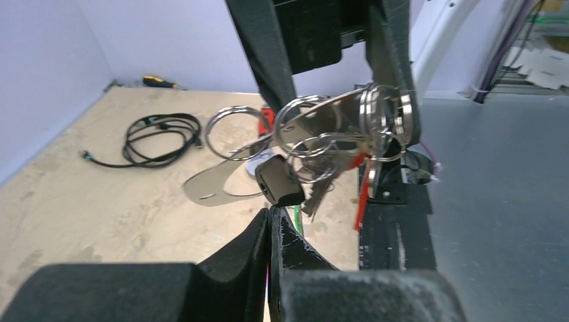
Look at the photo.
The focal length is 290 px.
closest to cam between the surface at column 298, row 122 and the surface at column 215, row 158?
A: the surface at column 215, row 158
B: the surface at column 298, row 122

B

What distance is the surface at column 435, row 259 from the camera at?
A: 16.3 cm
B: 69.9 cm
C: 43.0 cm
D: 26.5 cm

C

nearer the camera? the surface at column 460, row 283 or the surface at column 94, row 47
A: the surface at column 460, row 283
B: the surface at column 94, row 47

A

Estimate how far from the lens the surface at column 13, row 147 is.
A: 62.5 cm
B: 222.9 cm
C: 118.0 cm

A

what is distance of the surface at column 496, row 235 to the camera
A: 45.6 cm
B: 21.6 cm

A

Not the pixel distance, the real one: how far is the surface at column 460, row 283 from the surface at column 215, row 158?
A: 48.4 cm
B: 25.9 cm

A

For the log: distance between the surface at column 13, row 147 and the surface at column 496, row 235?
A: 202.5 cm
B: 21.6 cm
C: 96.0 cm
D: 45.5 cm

C

